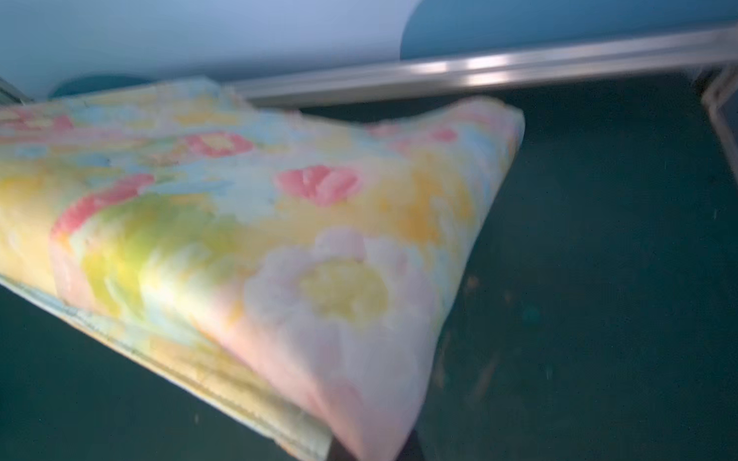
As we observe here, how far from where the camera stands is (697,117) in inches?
16.62

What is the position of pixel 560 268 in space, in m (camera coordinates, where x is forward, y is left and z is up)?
(0.399, -0.224, -0.040)

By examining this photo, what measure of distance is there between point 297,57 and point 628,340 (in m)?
0.512

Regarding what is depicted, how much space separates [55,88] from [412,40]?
66.1cm

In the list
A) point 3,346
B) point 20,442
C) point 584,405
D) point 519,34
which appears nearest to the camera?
point 584,405

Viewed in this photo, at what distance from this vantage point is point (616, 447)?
33.3 centimetres

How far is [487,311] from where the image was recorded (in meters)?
0.400

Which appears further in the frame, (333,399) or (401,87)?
(401,87)

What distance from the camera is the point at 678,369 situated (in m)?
0.343

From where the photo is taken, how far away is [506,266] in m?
0.413

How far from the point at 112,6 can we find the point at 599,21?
603 millimetres

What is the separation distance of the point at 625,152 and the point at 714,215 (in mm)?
108

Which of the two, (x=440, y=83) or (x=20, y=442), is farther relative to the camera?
(x=20, y=442)

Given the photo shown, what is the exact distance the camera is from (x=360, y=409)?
0.257 feet

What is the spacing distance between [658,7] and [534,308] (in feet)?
1.057

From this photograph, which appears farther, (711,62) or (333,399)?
(711,62)

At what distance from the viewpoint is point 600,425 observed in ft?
1.121

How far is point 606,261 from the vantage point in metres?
0.391

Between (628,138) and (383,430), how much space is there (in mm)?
513

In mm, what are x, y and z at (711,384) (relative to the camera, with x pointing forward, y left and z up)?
(333, -325, -135)

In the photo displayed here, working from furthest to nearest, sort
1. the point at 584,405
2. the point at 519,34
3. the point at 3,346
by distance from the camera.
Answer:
the point at 3,346
the point at 519,34
the point at 584,405

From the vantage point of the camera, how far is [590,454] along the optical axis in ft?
1.102

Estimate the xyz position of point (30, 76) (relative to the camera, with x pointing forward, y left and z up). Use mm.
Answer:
(564, 606, 256)
